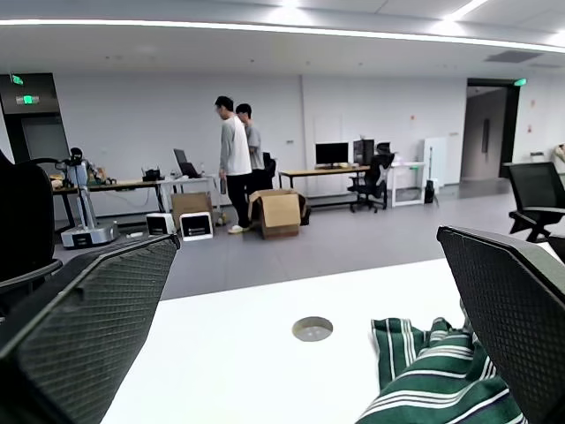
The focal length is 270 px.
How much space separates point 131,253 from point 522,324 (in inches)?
3.87

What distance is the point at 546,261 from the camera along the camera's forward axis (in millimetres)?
61

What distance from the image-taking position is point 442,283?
43.1 centimetres

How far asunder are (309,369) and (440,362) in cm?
12.3

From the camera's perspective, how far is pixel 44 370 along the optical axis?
1.75 inches

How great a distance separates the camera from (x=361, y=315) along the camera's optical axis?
1.173 feet

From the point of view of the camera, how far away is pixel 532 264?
0.06 meters

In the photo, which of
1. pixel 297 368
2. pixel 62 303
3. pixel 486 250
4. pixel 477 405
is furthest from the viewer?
pixel 297 368

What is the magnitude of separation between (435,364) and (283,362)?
0.481ft

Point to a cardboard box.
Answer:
(278, 213)

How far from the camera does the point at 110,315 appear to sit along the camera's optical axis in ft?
0.21

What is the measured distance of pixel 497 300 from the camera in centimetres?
7.0

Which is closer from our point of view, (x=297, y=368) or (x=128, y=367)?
(x=128, y=367)

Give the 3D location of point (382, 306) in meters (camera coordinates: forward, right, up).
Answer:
(0.376, 0.124, -0.112)

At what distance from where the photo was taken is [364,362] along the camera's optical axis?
0.28 meters

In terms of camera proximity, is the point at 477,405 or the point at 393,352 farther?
the point at 393,352

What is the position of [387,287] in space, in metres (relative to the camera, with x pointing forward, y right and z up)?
(0.426, 0.147, -0.097)
